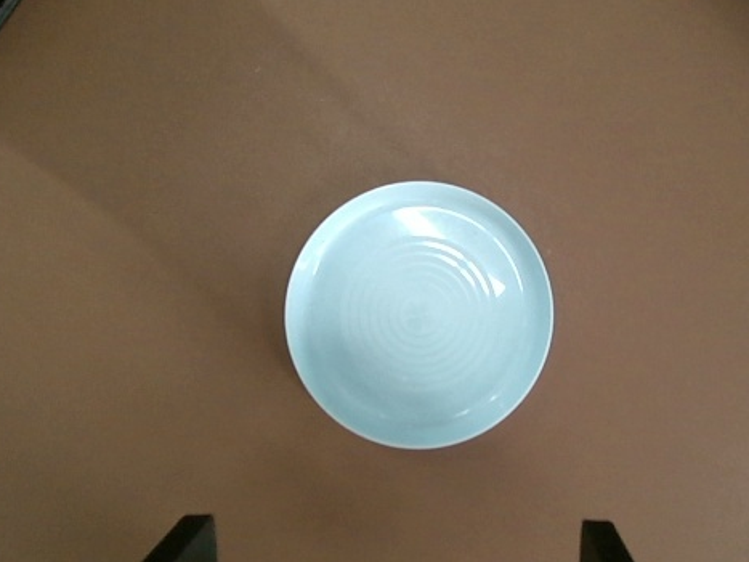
Edge to edge, the plate spans 19 cm.
The distance from the camera to the plate is 44 cm.
